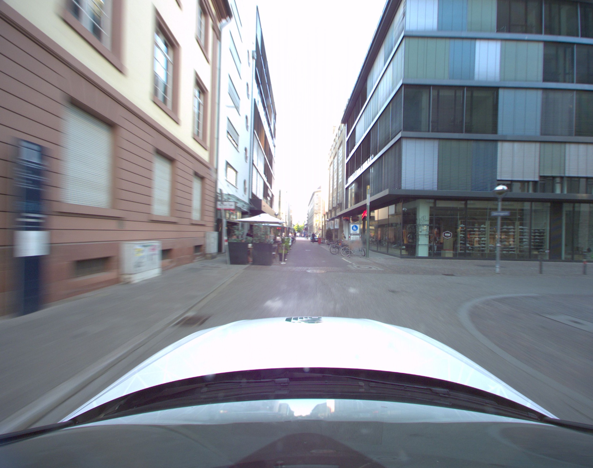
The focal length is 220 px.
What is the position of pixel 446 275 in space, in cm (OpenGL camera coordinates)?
(607, -174, -924)

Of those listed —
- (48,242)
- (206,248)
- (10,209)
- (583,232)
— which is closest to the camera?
(10,209)

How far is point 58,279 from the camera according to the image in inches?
173

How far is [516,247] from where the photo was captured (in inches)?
555

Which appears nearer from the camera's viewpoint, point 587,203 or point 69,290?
point 69,290

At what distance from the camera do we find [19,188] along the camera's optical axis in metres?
3.75

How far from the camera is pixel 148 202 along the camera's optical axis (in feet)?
23.0

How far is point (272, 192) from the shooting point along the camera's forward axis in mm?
37833

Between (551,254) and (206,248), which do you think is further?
(551,254)

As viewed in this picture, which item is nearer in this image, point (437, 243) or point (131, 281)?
point (131, 281)

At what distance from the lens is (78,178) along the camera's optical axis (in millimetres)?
4967

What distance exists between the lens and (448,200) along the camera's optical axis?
1389cm

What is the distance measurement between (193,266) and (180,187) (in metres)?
3.20

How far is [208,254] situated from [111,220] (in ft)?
19.2

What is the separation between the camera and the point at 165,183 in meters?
8.24

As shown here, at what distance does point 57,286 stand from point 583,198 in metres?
23.6

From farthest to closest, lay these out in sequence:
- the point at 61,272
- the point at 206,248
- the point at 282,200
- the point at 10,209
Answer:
1. the point at 282,200
2. the point at 206,248
3. the point at 61,272
4. the point at 10,209

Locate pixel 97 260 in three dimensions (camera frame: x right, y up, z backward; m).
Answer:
(-4.94, -0.67, -5.39)

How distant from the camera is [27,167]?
363 centimetres

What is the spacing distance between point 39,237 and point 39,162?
1.27m

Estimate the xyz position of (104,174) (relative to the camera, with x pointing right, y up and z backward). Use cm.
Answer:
(-501, 146, -568)

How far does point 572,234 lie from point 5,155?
24.4m

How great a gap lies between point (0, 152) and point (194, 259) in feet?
23.6
